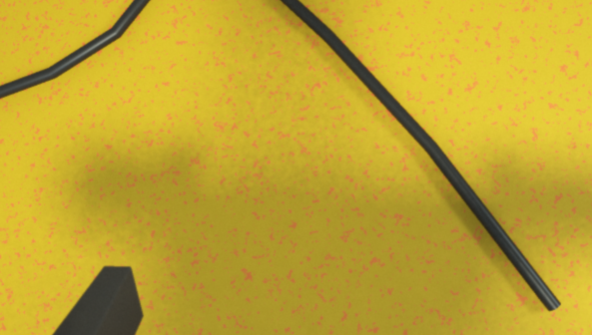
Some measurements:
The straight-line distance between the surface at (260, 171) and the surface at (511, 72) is 9.6 cm.
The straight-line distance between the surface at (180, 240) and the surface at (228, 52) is 7.2 cm.
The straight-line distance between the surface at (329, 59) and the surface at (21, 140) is 12.2 cm.
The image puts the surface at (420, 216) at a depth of 15.8 cm.
